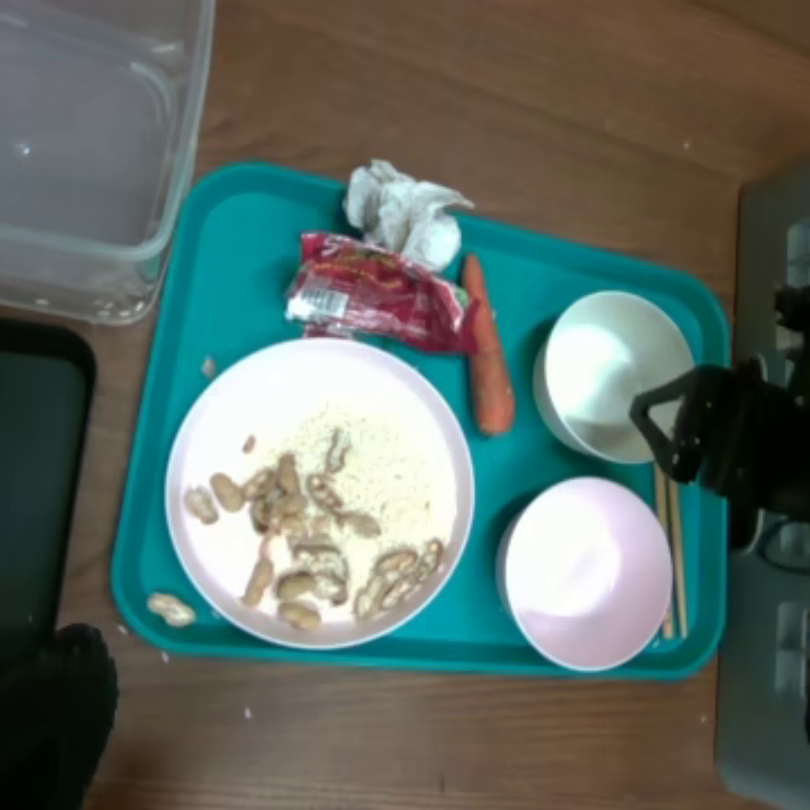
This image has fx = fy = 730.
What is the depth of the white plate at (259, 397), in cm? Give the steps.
True size ~ 18.6 cm
Opposite edges: (209, 603), (429, 384)
Apparent size = sqrt((429 - 209)**2 + (603 - 384)**2) = 310 px
Distance from the camera = focal length * true size / apparent size = 730 * 18.6 / 310 = 43.8 cm
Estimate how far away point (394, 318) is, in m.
0.488
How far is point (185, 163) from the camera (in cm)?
36.4
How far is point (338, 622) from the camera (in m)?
0.444
